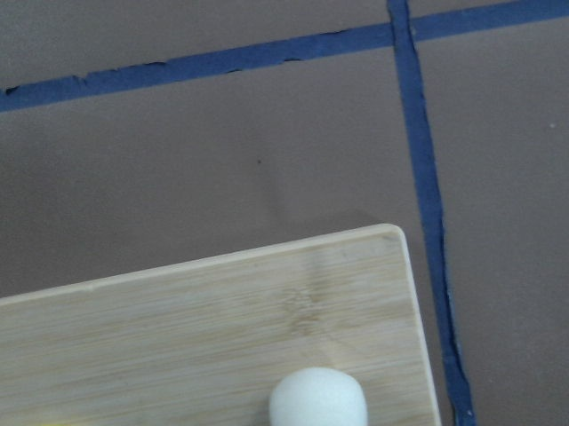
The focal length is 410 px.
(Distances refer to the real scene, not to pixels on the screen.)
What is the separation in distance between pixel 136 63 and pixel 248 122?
5.3cm

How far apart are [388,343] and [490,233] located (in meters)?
0.06

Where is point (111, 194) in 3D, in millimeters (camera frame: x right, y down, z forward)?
(-72, -9, 172)

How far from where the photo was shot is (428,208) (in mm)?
170

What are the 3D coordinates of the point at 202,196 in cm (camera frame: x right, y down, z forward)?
(-3.4, -0.8, 17.1)

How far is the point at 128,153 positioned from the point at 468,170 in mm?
141

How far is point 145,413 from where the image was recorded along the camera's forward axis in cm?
15.7

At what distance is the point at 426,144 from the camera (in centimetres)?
17.0

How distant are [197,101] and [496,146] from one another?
12.5 centimetres

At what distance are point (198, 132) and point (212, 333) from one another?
0.08m

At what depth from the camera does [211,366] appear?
0.16 meters

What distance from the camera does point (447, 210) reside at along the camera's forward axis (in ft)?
0.56

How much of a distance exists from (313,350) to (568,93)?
0.15 metres

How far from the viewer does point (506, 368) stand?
16.9 cm

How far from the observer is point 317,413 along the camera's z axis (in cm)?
13.3

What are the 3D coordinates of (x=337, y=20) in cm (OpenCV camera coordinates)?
(2.2, -8.1, 17.1)

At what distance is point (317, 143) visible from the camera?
0.17 meters

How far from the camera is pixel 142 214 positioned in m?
0.17
